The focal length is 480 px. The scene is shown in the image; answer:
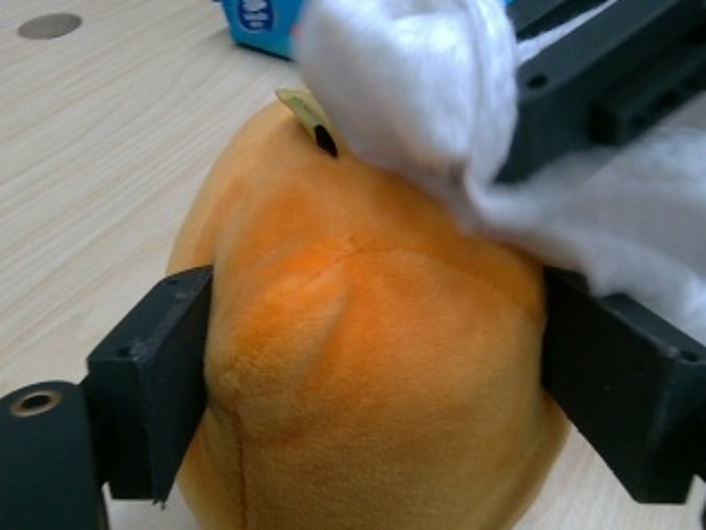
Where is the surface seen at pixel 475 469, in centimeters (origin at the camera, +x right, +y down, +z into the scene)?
(2.0, 3.4, 8.0)

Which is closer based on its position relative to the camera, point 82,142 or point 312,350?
point 312,350

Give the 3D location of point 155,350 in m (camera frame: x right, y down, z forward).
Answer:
(-0.028, 0.012, 0.066)

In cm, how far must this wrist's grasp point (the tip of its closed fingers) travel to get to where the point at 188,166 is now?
19.4

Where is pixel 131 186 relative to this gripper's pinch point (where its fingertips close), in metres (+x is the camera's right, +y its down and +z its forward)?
(-0.127, -0.051, 0.144)

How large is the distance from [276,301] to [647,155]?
0.214 feet

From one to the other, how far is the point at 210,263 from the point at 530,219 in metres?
0.059

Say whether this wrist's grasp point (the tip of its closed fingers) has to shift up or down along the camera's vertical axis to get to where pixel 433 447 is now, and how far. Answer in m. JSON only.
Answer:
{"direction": "down", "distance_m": 0.021}

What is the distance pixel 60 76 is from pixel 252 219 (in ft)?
1.105

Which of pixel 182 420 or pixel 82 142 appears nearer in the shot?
pixel 182 420

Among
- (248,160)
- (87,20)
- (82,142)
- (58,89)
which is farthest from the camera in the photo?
(87,20)

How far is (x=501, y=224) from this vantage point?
3.31 inches

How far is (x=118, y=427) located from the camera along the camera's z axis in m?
0.067

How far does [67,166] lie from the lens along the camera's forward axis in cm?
26.8

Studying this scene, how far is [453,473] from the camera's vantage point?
78 millimetres

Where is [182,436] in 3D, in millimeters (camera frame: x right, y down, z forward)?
(-28, 28, 76)

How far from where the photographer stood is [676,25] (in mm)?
71

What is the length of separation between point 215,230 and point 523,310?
2.30 inches

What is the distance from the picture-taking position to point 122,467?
68mm

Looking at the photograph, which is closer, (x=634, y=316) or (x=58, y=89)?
(x=634, y=316)

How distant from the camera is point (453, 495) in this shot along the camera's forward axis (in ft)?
0.259

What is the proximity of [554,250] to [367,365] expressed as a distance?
36 millimetres

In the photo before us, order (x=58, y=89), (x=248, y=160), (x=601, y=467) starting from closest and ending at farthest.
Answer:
(x=248, y=160) < (x=601, y=467) < (x=58, y=89)

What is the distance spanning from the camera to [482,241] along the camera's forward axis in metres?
0.077

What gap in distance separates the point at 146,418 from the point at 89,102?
31.2 cm

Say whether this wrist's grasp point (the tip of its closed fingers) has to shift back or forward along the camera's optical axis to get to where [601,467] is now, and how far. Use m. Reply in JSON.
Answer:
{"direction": "forward", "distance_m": 0.055}

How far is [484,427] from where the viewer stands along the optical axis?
77 millimetres
